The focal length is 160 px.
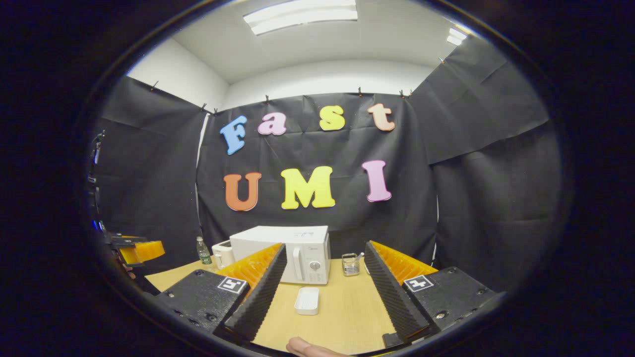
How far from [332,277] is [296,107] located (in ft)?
4.53

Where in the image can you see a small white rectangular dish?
(307, 301)

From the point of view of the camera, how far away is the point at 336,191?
106.1 centimetres

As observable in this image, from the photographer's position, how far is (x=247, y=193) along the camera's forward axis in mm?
1067

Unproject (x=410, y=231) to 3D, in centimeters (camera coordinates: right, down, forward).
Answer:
(63.3, 39.4, 93.5)

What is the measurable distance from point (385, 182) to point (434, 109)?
0.74 meters

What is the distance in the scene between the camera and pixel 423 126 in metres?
0.97

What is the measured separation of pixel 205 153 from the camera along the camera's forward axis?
1126mm

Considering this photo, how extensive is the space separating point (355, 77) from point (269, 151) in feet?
4.35

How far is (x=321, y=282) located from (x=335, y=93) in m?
1.50

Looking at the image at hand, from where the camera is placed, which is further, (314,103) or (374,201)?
(314,103)

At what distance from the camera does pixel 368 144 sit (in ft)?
3.55

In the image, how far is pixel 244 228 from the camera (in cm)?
102.8

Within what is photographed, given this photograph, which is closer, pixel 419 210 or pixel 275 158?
pixel 419 210

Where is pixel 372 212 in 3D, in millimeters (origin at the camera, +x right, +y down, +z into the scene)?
(345, 227, 998)

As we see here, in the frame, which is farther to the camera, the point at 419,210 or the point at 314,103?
the point at 314,103

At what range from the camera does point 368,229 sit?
3.229 feet

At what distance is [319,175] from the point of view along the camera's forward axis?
109.7cm

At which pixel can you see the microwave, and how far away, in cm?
[290, 254], 56.7 cm
